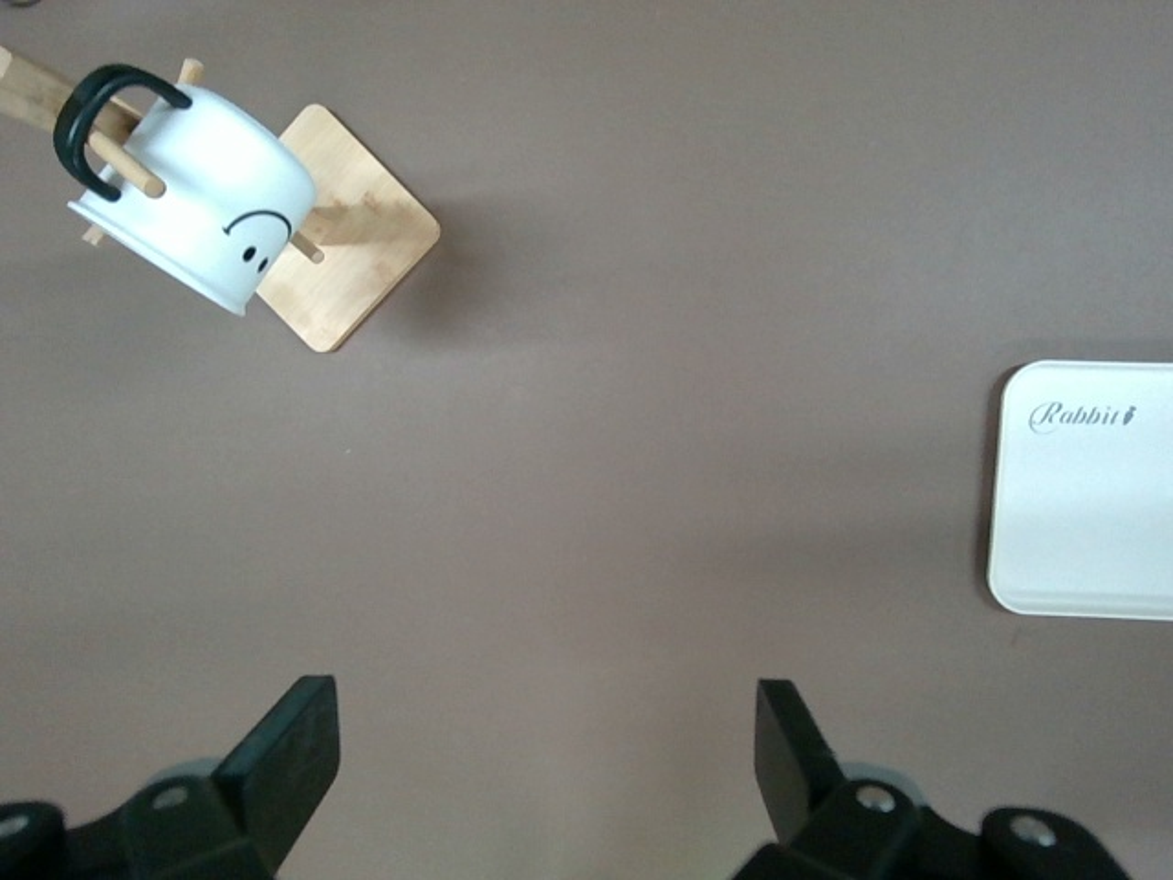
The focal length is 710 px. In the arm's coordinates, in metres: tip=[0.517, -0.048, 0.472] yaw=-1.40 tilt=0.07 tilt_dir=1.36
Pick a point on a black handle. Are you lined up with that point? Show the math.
Black handle: at (107, 81)
Where the gripper would land: (617, 484)
Gap right in the image ≈ -0.212 m
Gap up in the image ≈ 0.219 m
Image right, in the arm's axes = (cos(yaw), sin(yaw)) = (cos(-1.40), sin(-1.40)) = (0.170, -0.985)
Image up, in the arm's axes = (-sin(yaw), cos(yaw)) = (0.985, 0.170)
Move = gap right · image right + gap up · image up = -0.212 · (0.170, -0.985) + 0.219 · (0.985, 0.170) = (0.180, 0.246) m
New position = tip + move = (0.517, -0.048) + (0.180, 0.246) = (0.697, 0.198) m
Distance to move = √(0.180² + 0.246²) = 0.305 m
Lined up (within 0.02 m)? 0.305 ≥ 0.02, so no
